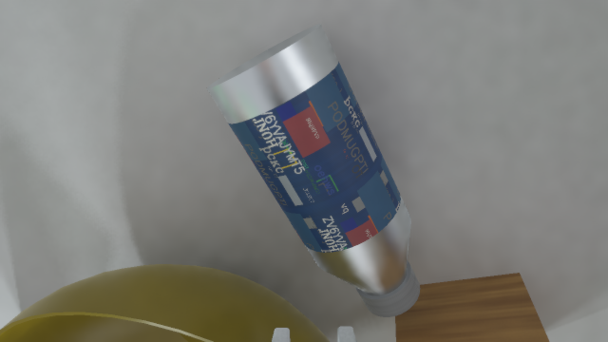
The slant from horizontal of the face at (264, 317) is 72 deg.
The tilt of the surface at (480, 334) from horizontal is 90 deg.
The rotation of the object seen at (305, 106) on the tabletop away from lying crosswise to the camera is 62 deg.
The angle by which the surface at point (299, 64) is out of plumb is 47 deg.
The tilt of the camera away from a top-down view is 32 deg.
